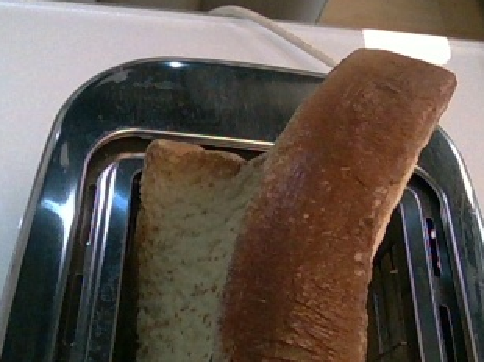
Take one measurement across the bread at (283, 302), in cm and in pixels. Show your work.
Physical size ≈ 1.8 cm
Edges: (225, 284), (364, 327)
Size in the image = √((364 − 225)² + (327 − 284)²) = 145 px
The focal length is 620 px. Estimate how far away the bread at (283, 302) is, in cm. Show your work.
Distance from the camera = focal length × physical size / size in the image = 620 × 1.8 / 145 = 7.7 cm
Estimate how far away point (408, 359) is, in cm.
19.0
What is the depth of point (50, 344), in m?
0.170
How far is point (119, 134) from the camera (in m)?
0.207
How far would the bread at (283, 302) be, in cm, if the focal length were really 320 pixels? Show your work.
Distance from the camera = focal length × physical size / size in the image = 320 × 1.8 / 145 = 4.0 cm
